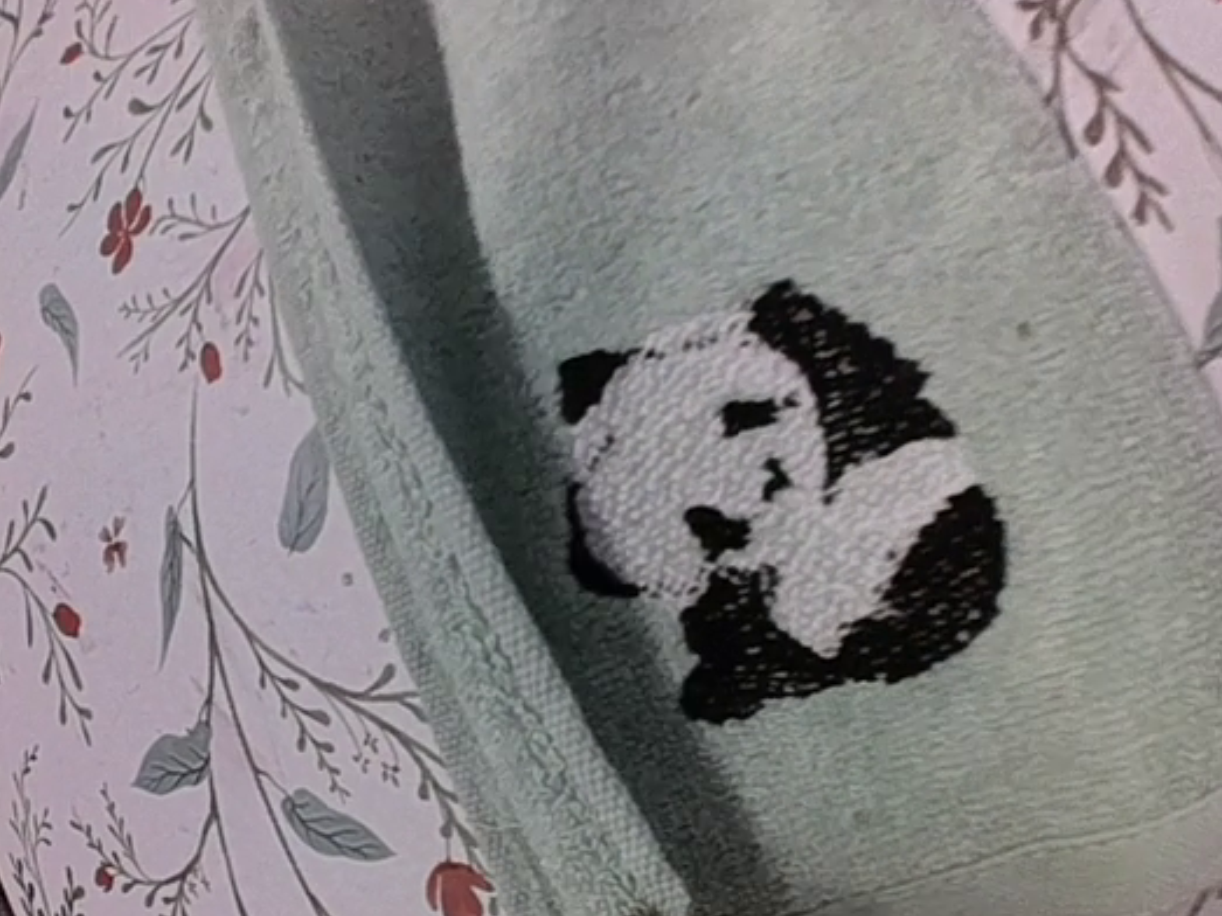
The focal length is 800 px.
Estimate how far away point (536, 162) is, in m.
0.114
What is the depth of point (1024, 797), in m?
0.102
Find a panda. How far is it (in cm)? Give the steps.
Location: (769, 482)
Edges: (575, 577), (956, 440)
Size in pixels = √((956 - 575)² + (577 - 440)²) = 405 px
Real size ≈ 5.6 cm
Depth = focal length × real size / size in pixels = 800 × 5.6 / 405 = 11.1 cm
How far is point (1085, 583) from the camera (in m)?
0.100
